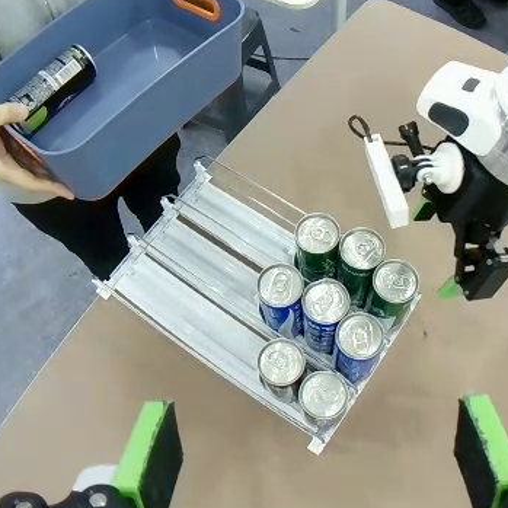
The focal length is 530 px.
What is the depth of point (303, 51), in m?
2.170
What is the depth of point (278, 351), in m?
0.551
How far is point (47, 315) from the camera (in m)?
1.603
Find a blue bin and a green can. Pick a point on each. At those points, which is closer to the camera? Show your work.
Blue bin: pixel (160, 38), depth ≈ 66.5 cm
Green can: pixel (319, 230), depth ≈ 59.4 cm
Comparison: 59.4 < 66.5
Closer to the camera: green can
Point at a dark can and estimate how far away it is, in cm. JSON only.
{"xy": [70, 73], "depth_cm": 56.9}
